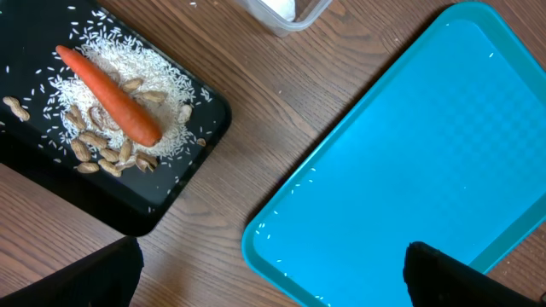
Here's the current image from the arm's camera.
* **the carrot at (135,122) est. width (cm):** 2.4
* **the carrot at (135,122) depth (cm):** 27.7
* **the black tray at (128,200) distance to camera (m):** 0.328
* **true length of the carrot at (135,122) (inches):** 5.1
